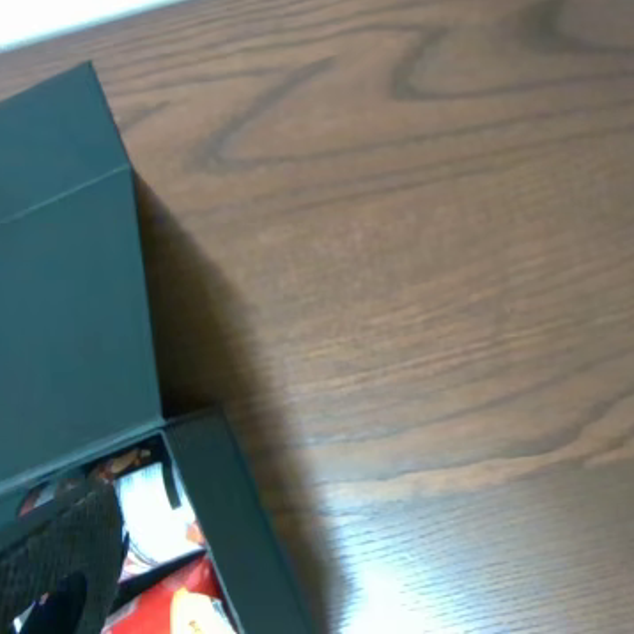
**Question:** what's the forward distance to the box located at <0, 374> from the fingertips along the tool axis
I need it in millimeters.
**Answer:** Approx. 209 millimeters

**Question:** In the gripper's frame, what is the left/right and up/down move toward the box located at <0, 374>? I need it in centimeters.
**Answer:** Left by 22.5 centimeters, down by 9.7 centimeters

